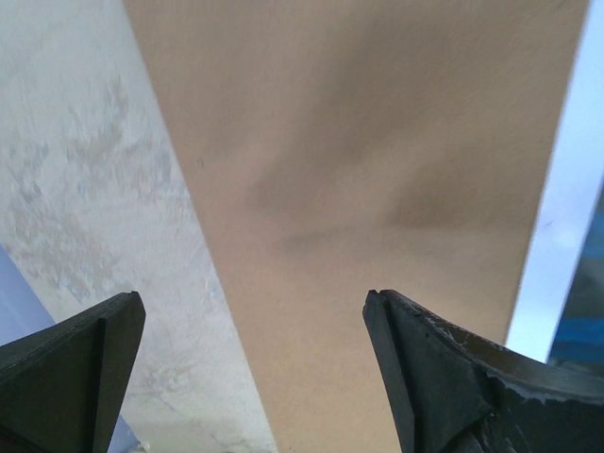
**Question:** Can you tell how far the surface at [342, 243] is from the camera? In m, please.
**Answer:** 0.189 metres

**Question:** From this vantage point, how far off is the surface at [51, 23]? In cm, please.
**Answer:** 20.3 centimetres

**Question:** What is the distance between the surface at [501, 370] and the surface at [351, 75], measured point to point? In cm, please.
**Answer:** 11.7 centimetres

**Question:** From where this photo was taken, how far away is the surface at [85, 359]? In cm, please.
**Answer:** 10.0 centimetres

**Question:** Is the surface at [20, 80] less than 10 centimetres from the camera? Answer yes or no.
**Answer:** No

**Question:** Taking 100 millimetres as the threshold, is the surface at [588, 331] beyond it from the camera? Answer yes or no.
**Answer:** Yes

